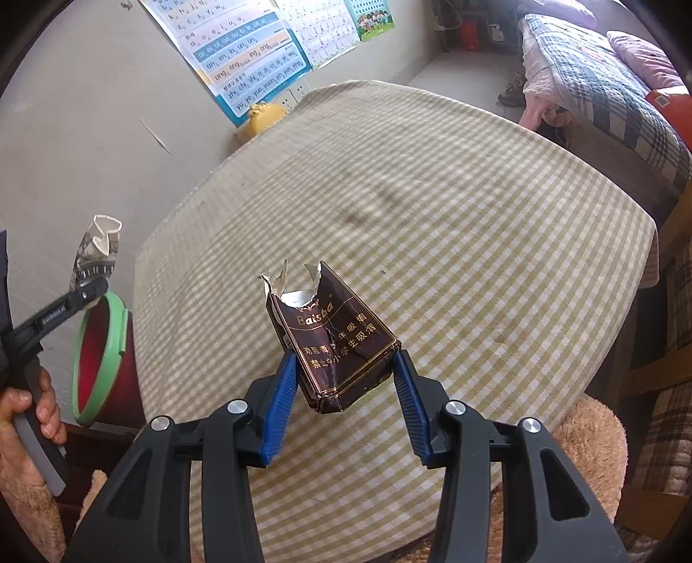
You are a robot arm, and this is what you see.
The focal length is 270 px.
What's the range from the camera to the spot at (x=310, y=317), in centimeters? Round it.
13 cm
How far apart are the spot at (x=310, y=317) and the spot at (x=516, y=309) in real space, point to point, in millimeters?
127 mm
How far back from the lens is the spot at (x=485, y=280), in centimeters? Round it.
16 cm
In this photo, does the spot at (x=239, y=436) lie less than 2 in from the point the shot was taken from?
nope
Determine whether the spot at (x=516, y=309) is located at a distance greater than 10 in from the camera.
nope
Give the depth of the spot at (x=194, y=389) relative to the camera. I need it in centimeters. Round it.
20 cm
